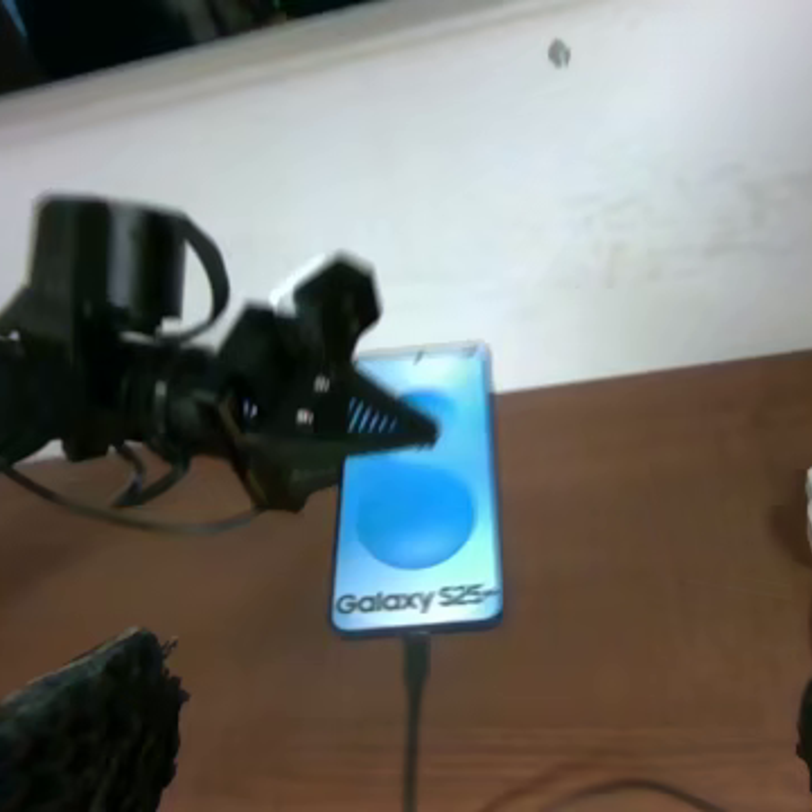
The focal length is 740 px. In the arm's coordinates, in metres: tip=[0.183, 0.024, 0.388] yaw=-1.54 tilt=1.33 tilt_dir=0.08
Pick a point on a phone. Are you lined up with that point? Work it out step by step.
Phone: pixel (425, 483)
Going straight down, the gripper lands: below the picture
Error right in the picture ~ -0.067 m
Error up in the picture ~ 0.187 m
Picture right, in the arm's axes = (cos(yaw), sin(yaw)) = (cos(-1.54), sin(-1.54)) = (0.031, -1.000)
Picture up, in the arm's axes = (-sin(yaw), cos(yaw)) = (1.000, 0.031)
Move = error right * picture right + error up * picture up = -0.067 * (0.031, -1.000) + 0.187 * (1.000, 0.031) = (0.185, 0.073) m
Target = tip + move = (0.183, 0.024) + (0.185, 0.073) = (0.368, 0.097) m
Distance to move = sqrt(0.185**2 + 0.073**2) = 0.199 m
Lined up (within 0.02 m)? 0.199 >= 0.02, so no
